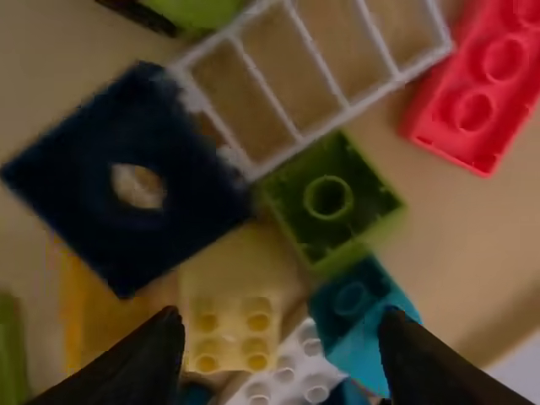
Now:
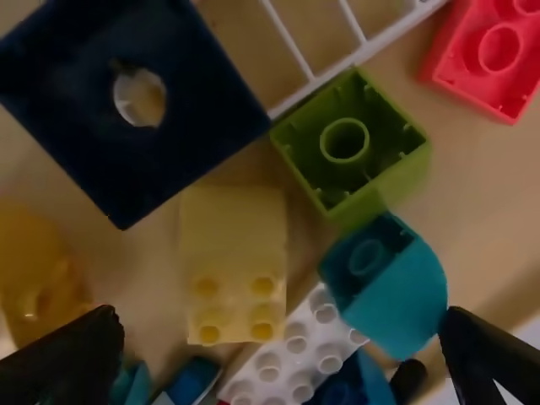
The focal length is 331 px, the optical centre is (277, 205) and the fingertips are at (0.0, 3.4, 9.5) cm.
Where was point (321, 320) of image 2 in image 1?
[309, 353]
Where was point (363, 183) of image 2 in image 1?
[345, 236]
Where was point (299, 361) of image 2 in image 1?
[288, 391]
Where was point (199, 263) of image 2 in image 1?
[199, 299]
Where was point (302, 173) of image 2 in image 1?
[290, 226]
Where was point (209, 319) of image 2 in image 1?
[207, 350]
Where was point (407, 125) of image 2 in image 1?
[383, 188]
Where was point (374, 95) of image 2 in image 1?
[355, 156]
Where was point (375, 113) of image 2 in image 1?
[357, 171]
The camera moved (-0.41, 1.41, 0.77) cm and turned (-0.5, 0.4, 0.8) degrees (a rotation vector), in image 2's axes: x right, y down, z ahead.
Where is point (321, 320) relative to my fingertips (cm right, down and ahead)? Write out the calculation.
Same point in image 1: (309, 353)
Lens distortion: small
Without the rotation = (309, 353) rotated by (0.5, -0.4, -0.8) degrees = (309, 349)
Parallax in y = 349 - 320 = 29 px
Pixels from centre = 349 - 205 = 144 px
Depth = (focal length * move down - pixels from centre * move ahead) / parallax = (331 * 1.41 - 144 * 0.77) / 29 = (466.71 - 110.88) / 29 = 355.83 / 29 = 12.3 cm
Right of the camera = (x - centre x) * depth / focal length = (321 - 277) * 12.3 / 331 = 1.6 cm
Down from the camera = (y - centre y) * depth / focal length = (320 - 205) * 12.3 / 331 = 4.3 cm
Offset = (right, down, depth) - fingertips = (1.6, 4.3, 12.3) - (0.0, 3.4, 9.5) = (1.6, 0.9, 2.8) cm
Is that point where the fingertips would close? no
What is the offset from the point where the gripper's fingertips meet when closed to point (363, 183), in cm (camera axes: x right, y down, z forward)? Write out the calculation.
Same point in image 1: (345, 236)
Lens distortion: small
Without the rotation = (345, 236) rotated by (0.5, -0.4, -0.8) degrees = (343, 232)
Parallax in y = 232 - 183 = 49 px
Pixels from centre = 232 - 205 = 27 px
Depth = (focal length * move down - pixels from centre * move ahead) / parallax = (331 * 1.41 - 27 * 0.77) / 49 = (466.71 - 20.79) / 49 = 445.92 / 49 = 9.1 cm
Right of the camera = (x - centre x) * depth / focal length = (363 - 277) * 9.1 / 331 = 2.4 cm
Down from the camera = (y - centre y) * depth / focal length = (183 - 205) * 9.1 / 331 = -0.6 cm
Offset = (right, down, depth) - fingertips = (2.4, -0.6, 9.1) - (0.0, 3.4, 9.5) = (2.4, -4.0, -0.4) cm
Is that point where the fingertips would close? no
